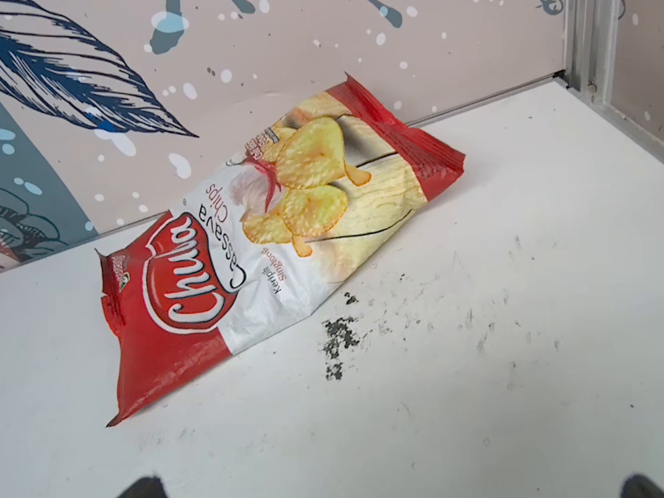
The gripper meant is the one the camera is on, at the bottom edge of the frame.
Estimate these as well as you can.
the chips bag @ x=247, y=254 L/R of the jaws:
left
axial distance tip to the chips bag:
23.0 centimetres
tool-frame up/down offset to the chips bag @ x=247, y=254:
down: 7.2 centimetres
